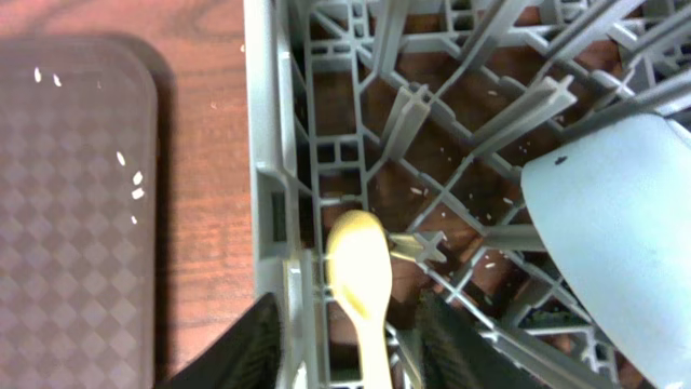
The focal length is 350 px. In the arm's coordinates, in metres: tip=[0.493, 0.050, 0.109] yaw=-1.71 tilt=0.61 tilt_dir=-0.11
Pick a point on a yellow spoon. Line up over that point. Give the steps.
Yellow spoon: pixel (362, 269)
Where the gripper would land: (345, 293)
Error right in the image ≈ 0.008 m
Error up in the image ≈ 0.011 m
Image right, in the arm's axes = (cos(yaw), sin(yaw)) = (cos(-1.71), sin(-1.71)) = (-0.139, -0.990)
Image up, in the arm's axes = (-sin(yaw), cos(yaw)) = (0.990, -0.139)
Move = error right * image right + error up * image up = 0.008 * (-0.139, -0.990) + 0.011 * (0.990, -0.139) = (0.010, -0.009) m
Target = tip + move = (0.493, 0.050) + (0.010, -0.009) = (0.503, 0.041) m
Distance to move = sqrt(0.010^2 + (-0.009)^2) = 0.013 m
Lined up before moving (within 0.02 m)? 0.013 < 0.02, so yes
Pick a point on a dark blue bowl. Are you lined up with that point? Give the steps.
Dark blue bowl: pixel (625, 226)
Where the gripper would land: (345, 293)
Error right in the image ≈ 0.090 m
Error up in the image ≈ 0.027 m
Image right, in the arm's axes = (cos(yaw), sin(yaw)) = (cos(-1.71), sin(-1.71)) = (-0.139, -0.990)
Image up, in the arm's axes = (-sin(yaw), cos(yaw)) = (0.990, -0.139)
Move = error right * image right + error up * image up = 0.090 * (-0.139, -0.990) + 0.027 * (0.990, -0.139) = (0.014, -0.093) m
Target = tip + move = (0.493, 0.050) + (0.014, -0.093) = (0.507, -0.043) m
Distance to move = sqrt(0.014^2 + (-0.093)^2) = 0.094 m
Lined up (within 0.02 m)? 0.094 >= 0.02, so no
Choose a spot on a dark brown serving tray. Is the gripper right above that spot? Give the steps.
Dark brown serving tray: pixel (65, 195)
Where the gripper would land: (345, 293)
Error right in the image ≈ -0.175 m
Error up in the image ≈ 0.054 m
Image right, in the arm's axes = (cos(yaw), sin(yaw)) = (cos(-1.71), sin(-1.71)) = (-0.139, -0.990)
Image up, in the arm's axes = (-sin(yaw), cos(yaw)) = (0.990, -0.139)
Move = error right * image right + error up * image up = -0.175 * (-0.139, -0.990) + 0.054 * (0.990, -0.139) = (0.078, 0.166) m
Target = tip + move = (0.493, 0.050) + (0.078, 0.166) = (0.571, 0.216) m
Distance to move = sqrt(0.078^2 + 0.166^2) = 0.183 m
Lined up (within 0.02 m)? 0.183 >= 0.02, so no
